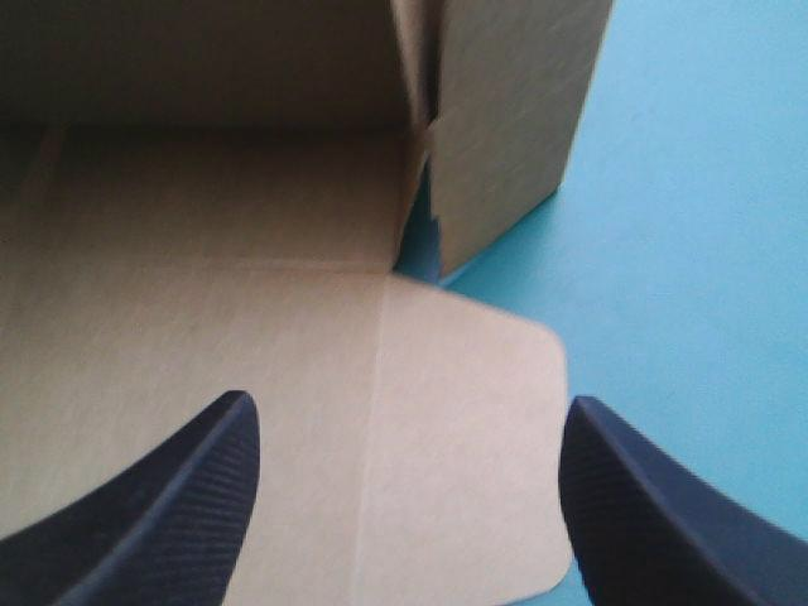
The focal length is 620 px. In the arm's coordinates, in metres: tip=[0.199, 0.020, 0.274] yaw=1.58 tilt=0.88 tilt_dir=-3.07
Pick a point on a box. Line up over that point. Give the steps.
Box: at (211, 183)
Where the gripper would land: (433, 552)
Error right in the image ≈ -0.138 m
Error up in the image ≈ 0.211 m
Image right, in the arm's axes = (cos(yaw), sin(yaw)) = (cos(1.58), sin(1.58)) = (-0.009, 1.000)
Image up, in the arm's axes = (-sin(yaw), cos(yaw)) = (-1.000, -0.009)
Move = error right × image right + error up × image up = -0.138 × (-0.009, 1.000) + 0.211 × (-1.000, -0.009) = (-0.210, -0.140) m
New position = tip + move = (0.199, 0.020) + (-0.210, -0.140) = (-0.011, -0.120) m
Length of the move = √((-0.210)² + (-0.140)²) = 0.252 m
Lined up before the move (within 0.02 m)? 0.252 ≥ 0.02, so no
